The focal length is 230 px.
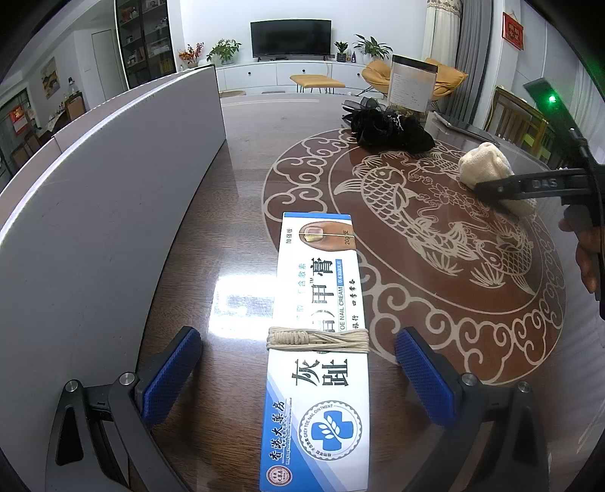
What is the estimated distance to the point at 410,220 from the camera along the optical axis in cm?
16.9

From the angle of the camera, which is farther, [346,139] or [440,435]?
[346,139]

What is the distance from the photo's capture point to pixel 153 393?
0.198ft

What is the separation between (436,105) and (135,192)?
7.731 feet

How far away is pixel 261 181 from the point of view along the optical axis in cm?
19.8

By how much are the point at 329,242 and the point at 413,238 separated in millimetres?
78

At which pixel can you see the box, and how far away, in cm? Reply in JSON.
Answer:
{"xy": [320, 394], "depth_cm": 7.8}

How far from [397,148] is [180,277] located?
27.3 centimetres

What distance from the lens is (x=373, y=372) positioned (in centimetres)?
10.6

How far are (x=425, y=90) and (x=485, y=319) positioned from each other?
383mm

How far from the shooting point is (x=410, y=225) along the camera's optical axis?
0.545 feet

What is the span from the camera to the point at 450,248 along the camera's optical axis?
15.3 cm

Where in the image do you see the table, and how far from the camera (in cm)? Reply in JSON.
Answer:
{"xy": [234, 189], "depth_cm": 19.2}

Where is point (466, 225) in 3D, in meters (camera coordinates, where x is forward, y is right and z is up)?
(0.168, 0.152, 0.034)

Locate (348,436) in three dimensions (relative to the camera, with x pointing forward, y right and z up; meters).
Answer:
(0.068, 0.019, -0.064)

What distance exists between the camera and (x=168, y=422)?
0.09 m

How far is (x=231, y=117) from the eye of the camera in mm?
315

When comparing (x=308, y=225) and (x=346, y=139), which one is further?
(x=346, y=139)

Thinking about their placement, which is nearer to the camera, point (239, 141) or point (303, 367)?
point (303, 367)

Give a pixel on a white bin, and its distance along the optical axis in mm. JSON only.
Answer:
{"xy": [106, 181], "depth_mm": 77}
